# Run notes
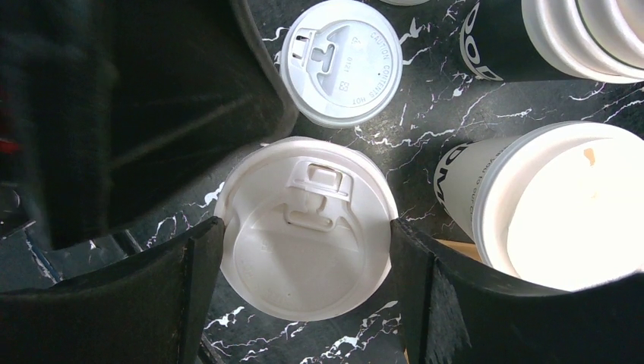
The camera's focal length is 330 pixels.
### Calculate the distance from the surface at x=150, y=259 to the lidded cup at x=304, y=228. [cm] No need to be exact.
7 cm

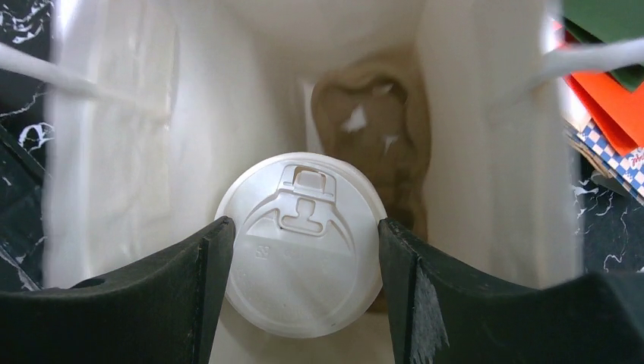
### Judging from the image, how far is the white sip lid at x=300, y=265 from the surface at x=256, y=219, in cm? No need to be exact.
3 cm

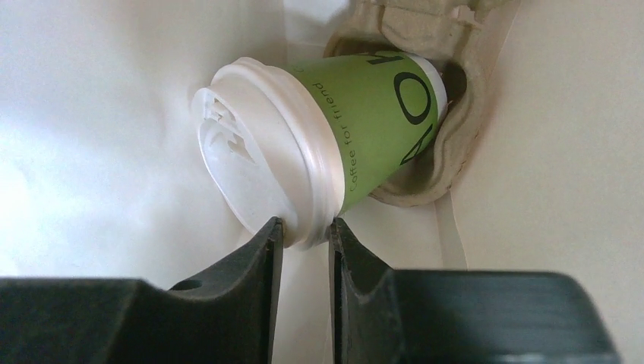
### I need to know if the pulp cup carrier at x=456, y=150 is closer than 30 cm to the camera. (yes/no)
Yes

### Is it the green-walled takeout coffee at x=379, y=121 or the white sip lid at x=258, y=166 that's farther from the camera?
The green-walled takeout coffee

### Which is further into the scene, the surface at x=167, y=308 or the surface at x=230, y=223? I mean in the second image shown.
The surface at x=230, y=223

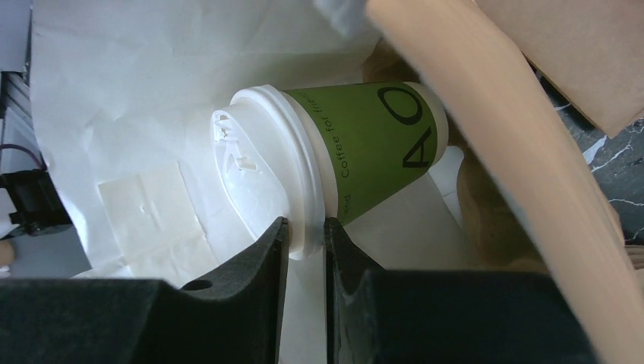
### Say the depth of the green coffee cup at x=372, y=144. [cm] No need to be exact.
16 cm

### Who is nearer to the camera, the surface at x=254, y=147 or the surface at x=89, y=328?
The surface at x=89, y=328

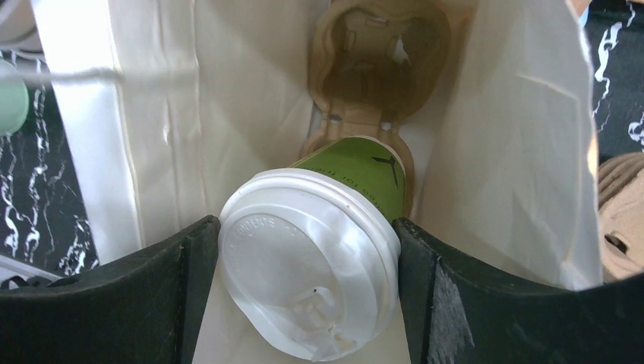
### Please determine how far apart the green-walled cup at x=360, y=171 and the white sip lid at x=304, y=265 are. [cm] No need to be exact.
5 cm

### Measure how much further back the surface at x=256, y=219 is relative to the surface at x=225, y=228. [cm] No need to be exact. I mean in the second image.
2 cm

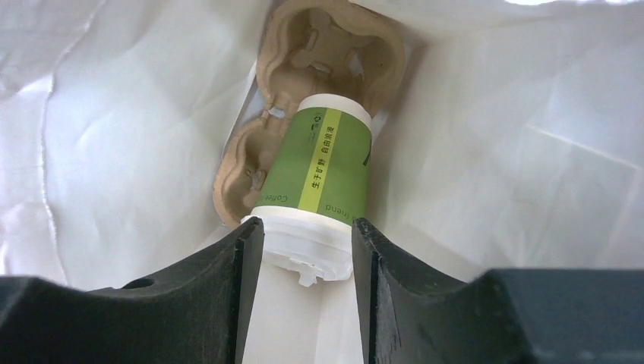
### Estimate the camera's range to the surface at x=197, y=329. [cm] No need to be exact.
7 cm

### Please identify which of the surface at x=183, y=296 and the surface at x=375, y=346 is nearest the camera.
The surface at x=183, y=296

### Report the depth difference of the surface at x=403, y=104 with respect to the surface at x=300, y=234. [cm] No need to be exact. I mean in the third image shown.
4 cm

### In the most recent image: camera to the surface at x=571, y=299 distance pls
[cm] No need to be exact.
3 cm

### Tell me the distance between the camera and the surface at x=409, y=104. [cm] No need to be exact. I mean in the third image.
19 cm

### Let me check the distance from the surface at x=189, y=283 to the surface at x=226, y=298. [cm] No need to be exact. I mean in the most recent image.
2 cm

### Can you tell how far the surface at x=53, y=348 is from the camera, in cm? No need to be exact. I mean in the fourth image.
3 cm

